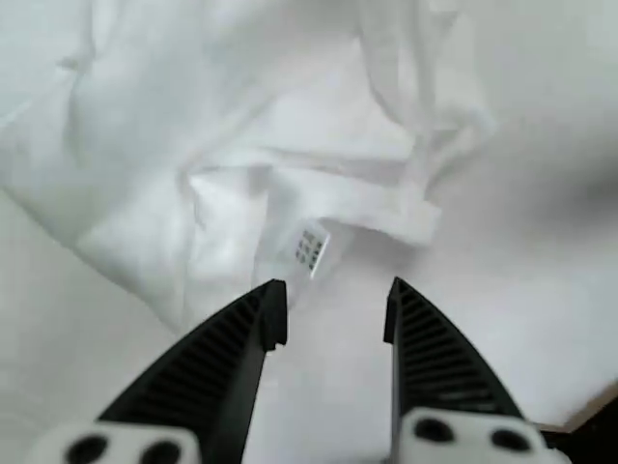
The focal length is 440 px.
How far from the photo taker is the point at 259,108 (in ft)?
0.562

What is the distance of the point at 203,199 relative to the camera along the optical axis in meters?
0.186

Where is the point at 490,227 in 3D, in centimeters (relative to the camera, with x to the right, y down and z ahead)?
(8.2, 0.0, 18.9)

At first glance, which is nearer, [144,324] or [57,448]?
[57,448]

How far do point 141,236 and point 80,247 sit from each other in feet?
0.098

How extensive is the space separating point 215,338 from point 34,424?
21.1 cm

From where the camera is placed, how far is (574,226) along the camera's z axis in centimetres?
18.8

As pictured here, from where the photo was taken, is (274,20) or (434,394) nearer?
(434,394)

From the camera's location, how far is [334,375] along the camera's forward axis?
0.729 feet

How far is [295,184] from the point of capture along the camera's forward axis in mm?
181

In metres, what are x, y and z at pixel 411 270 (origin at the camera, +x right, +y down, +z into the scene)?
(0.051, 0.020, 0.199)

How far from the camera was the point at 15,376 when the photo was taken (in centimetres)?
23.5

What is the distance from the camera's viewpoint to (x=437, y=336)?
102 mm

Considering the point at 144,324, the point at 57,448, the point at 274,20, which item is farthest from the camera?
the point at 144,324

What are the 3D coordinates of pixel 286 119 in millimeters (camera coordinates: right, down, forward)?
(-5, -42, 173)

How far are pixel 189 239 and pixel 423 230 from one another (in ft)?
0.335

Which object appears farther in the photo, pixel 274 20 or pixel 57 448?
pixel 274 20

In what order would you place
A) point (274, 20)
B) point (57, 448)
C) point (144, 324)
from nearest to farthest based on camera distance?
point (57, 448) → point (274, 20) → point (144, 324)

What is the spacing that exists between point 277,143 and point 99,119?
7.1cm

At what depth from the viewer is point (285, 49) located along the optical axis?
0.531ft

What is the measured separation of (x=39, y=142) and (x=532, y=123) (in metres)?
0.196

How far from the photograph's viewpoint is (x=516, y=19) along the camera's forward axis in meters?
0.156

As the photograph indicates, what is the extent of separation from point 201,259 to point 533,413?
184 mm
